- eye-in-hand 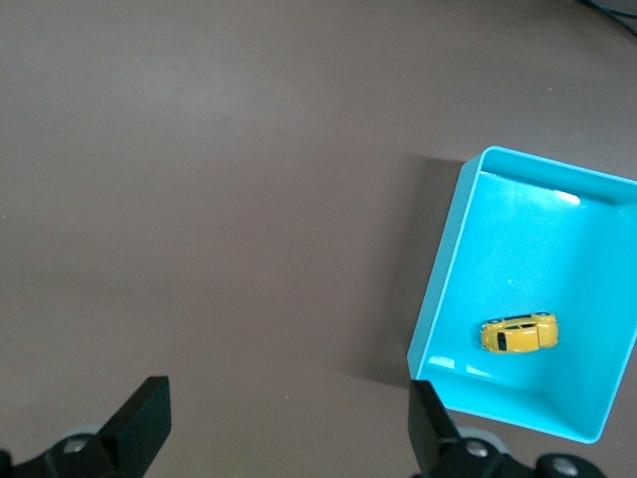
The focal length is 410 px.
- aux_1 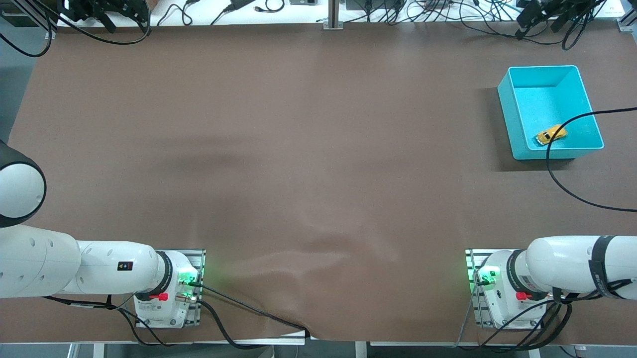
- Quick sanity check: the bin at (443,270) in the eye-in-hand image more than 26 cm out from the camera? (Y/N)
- Y.
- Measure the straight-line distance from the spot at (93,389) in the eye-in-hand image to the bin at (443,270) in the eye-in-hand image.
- Estimated: 55.6 cm.
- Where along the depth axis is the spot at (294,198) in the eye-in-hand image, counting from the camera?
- About 58.1 cm.
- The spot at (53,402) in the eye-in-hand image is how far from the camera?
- Depth: 63.7 cm.
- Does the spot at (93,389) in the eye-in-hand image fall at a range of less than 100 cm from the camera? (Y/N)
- Y.
